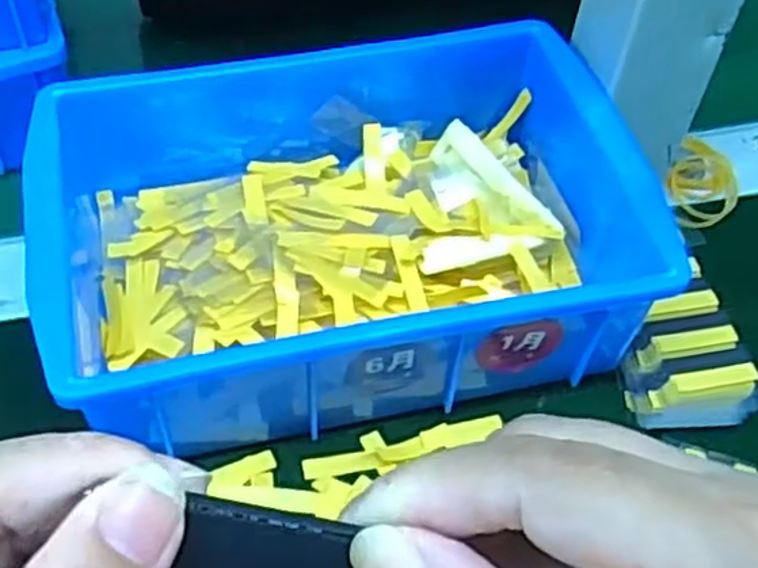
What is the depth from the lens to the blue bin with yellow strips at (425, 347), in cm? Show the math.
Edge pixels: (27, 288), (668, 199)
Actual span across the view: about 23.5 cm
Apparent span = sqrt((668 - 27)^2 + (288 - 199)^2) = 647 px
Focal length: about 900 px
Depth = focal length * actual span / apparent span = 900 * 23.5 / 647 = 32.7 cm
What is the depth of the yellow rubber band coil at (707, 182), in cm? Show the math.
Edge pixels: (694, 134), (694, 230)
Actual span across the view: about 4.1 cm
Apparent span = 230 - 134 = 96 px
Depth = focal length * actual span / apparent span = 900 * 4.1 / 96 = 38.4 cm
